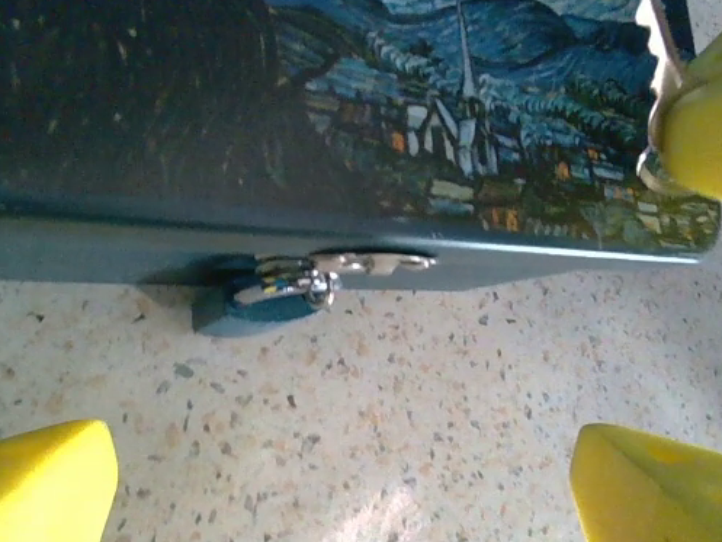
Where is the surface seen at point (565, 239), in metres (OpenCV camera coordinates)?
(0.035, -0.006, 0.098)

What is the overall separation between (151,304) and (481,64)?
9.0cm

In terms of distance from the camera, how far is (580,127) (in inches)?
4.14

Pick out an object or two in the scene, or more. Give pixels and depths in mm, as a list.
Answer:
- speckled tabletop (451,391): 175 mm
- silvery hasp (369,263): 89 mm

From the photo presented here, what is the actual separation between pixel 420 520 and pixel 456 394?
3.7 cm

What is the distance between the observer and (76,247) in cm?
7.8

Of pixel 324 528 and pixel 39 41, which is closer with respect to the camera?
pixel 39 41

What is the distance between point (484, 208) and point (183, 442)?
9.0 cm

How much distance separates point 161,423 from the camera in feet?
0.427

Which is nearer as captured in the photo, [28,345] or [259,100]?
[259,100]

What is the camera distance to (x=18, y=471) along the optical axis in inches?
2.80

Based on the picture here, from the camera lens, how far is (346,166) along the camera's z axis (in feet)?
0.252

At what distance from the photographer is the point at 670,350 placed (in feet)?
0.780

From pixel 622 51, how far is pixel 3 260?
12.5 centimetres

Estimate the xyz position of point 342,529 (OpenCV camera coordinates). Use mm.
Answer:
(-5, 67, 150)

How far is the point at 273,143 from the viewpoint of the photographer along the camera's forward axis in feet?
0.235

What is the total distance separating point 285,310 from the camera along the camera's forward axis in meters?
0.116

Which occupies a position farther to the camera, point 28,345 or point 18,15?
point 28,345
